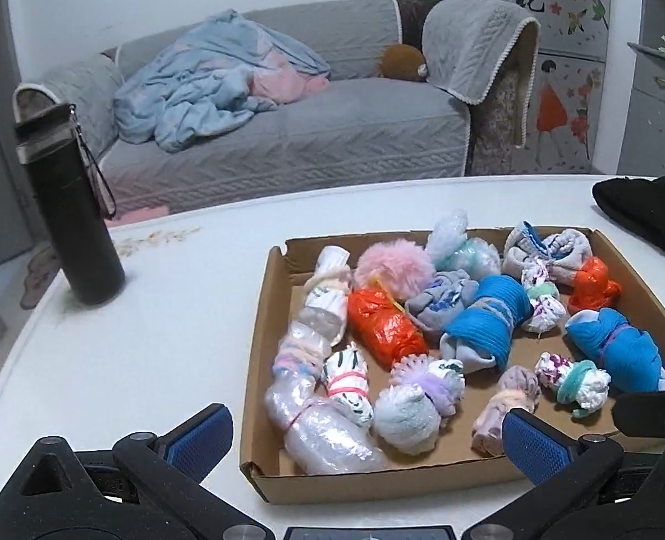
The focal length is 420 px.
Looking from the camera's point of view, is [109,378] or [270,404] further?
[109,378]

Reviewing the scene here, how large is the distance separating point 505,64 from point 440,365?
1227 mm

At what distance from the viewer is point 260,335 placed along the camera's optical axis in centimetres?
29.3

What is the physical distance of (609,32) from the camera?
125.5cm

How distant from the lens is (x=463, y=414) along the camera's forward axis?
272 millimetres

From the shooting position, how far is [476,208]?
0.525m

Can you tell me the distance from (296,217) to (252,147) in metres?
0.728

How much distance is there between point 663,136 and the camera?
113.9 cm

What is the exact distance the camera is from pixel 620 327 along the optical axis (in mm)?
263

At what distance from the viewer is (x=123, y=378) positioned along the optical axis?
33.9 centimetres

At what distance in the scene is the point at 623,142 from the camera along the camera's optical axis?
54.08 inches

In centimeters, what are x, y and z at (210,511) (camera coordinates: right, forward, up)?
(-2.3, 6.5, -4.2)

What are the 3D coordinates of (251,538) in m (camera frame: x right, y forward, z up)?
(-0.014, 0.056, -0.042)

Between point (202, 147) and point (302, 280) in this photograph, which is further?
point (202, 147)

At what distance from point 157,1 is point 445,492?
1945mm

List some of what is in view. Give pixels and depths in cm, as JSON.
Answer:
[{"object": "blue blanket", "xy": [203, 87], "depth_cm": 121.6}, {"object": "grey sofa", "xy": [316, 132], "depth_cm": 119.9}, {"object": "desk", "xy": [147, 328], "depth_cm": 39.1}, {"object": "cardboard box", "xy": [271, 340], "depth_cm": 30.8}, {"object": "black bottle", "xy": [72, 205], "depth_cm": 37.2}]

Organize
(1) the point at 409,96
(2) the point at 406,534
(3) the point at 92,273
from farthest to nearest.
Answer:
1. (1) the point at 409,96
2. (3) the point at 92,273
3. (2) the point at 406,534

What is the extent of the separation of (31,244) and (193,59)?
1.297 metres
